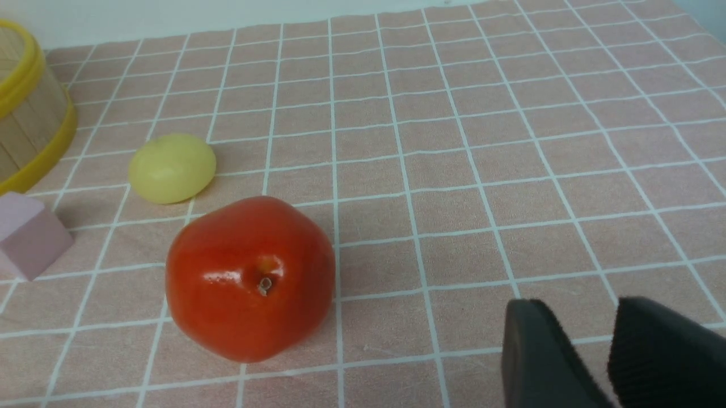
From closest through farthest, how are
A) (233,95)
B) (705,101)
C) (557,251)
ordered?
(557,251) < (705,101) < (233,95)

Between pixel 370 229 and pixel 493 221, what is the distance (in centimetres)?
7.6

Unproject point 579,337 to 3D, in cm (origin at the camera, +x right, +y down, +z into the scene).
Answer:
(10.2, 6.1, 25.5)

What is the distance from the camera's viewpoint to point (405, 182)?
0.347 metres

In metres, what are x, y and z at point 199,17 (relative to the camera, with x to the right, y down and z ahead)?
(-0.178, -0.200, 0.529)

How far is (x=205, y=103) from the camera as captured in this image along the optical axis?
43.6 cm

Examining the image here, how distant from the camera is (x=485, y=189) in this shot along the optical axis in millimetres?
336

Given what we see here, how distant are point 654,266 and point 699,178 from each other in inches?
3.42

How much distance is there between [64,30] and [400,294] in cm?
47.4

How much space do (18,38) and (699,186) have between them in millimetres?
507

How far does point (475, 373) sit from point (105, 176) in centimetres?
29.4

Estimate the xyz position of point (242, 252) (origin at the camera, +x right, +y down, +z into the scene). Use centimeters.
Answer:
(-5.5, 1.6, 21.6)

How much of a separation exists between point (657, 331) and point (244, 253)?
0.523ft

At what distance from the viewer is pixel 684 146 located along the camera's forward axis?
13.88 inches

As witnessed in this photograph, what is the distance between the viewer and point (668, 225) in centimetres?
30.2

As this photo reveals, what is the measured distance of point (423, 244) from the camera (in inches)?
12.04

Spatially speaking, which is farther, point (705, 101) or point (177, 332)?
point (705, 101)

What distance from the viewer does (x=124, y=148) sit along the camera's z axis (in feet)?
1.309

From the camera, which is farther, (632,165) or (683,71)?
(683,71)

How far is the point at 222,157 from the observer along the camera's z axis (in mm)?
381

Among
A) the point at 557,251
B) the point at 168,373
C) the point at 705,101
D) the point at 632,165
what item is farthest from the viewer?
the point at 705,101

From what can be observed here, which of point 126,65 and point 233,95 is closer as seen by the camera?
point 233,95

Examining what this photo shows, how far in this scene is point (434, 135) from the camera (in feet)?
1.253
